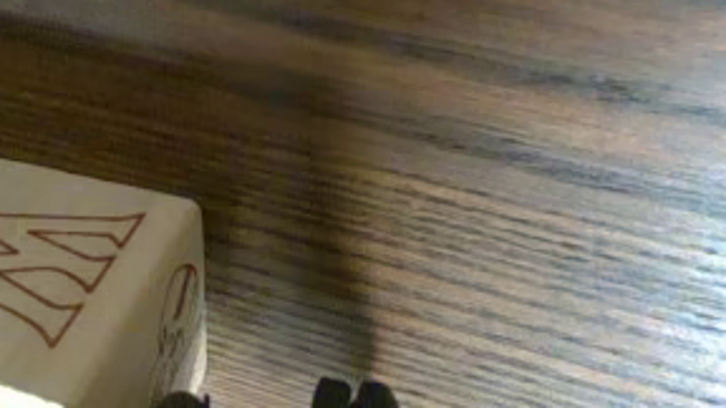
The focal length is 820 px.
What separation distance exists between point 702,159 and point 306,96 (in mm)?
36

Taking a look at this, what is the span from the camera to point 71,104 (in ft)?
0.29

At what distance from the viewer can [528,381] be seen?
9.8 centimetres

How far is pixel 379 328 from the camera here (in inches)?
3.87

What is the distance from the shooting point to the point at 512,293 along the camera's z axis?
9.1cm

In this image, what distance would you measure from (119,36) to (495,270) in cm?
4.6

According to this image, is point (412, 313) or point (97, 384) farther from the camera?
point (412, 313)

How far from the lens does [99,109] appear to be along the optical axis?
3.45 inches

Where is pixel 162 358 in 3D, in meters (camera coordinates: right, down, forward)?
(-0.022, 0.017, 0.086)

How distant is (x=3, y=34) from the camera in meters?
0.08

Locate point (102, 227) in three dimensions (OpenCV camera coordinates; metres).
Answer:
(-0.028, 0.003, 0.085)

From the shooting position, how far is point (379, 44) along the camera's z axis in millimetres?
77

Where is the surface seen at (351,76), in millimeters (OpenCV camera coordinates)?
(-1, -12, 79)

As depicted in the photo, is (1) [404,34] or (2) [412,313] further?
(2) [412,313]

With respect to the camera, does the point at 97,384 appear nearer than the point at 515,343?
Yes

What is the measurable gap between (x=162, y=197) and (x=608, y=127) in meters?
0.05

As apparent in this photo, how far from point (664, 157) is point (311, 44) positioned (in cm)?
3.3

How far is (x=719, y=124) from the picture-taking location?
2.97 inches

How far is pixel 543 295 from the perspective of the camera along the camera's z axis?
9.0 cm

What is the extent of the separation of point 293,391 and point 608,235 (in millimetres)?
46
